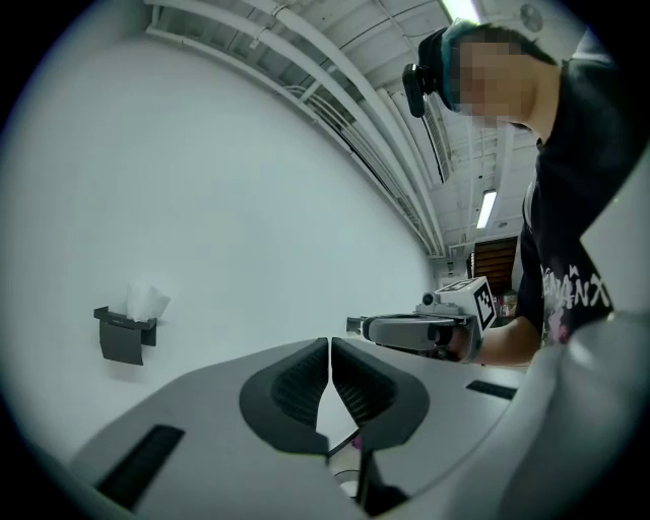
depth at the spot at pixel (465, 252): 3.49 m
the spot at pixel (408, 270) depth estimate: 2.20 m
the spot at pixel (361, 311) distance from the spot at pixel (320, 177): 1.02 m
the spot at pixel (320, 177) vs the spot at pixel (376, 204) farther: the spot at pixel (376, 204)
